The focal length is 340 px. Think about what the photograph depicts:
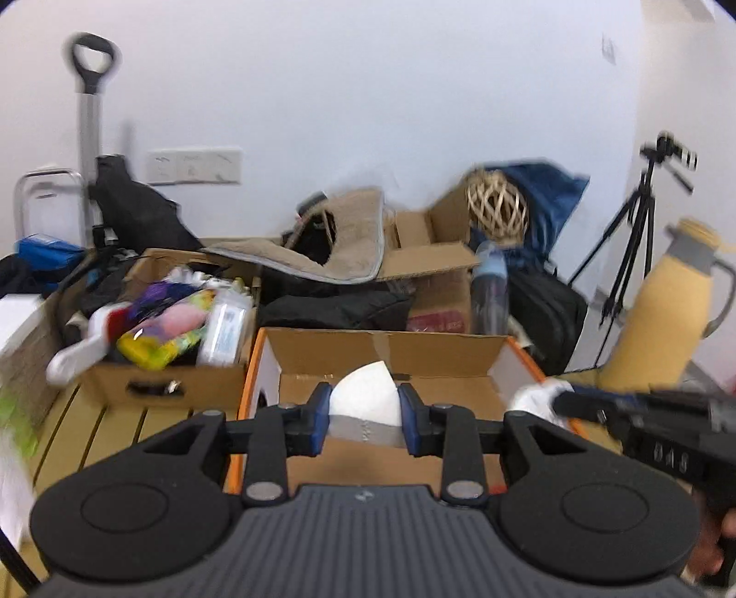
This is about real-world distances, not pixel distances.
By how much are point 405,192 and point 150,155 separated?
0.692 m

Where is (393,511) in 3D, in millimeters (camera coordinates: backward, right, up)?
(-54, 5, -37)

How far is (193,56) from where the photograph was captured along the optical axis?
0.593 meters

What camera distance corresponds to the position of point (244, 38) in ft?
1.985

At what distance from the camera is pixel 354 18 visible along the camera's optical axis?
2.070 feet

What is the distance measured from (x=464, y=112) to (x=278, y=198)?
0.556m

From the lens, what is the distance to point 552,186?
77.3 cm

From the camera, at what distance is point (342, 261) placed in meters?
0.522

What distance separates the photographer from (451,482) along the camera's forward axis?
0.064 meters

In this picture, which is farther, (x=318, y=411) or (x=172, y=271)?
(x=172, y=271)

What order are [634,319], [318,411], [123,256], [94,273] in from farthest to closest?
1. [123,256]
2. [94,273]
3. [634,319]
4. [318,411]

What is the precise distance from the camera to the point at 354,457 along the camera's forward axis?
0.324 m

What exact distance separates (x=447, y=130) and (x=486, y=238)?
315mm

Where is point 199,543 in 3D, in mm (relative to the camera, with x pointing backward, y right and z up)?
(-41, -27, -38)

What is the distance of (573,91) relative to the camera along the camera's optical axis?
817 mm

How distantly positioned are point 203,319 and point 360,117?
647 mm

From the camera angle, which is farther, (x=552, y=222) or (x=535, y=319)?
(x=552, y=222)

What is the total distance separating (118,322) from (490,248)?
634 millimetres

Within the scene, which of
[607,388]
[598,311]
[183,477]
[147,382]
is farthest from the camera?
[598,311]

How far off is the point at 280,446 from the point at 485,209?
2.794ft

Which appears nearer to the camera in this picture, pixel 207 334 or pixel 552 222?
pixel 207 334

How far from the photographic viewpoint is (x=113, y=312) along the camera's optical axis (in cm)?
33.4

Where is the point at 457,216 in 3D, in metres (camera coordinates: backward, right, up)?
(-0.630, 0.176, 0.175)
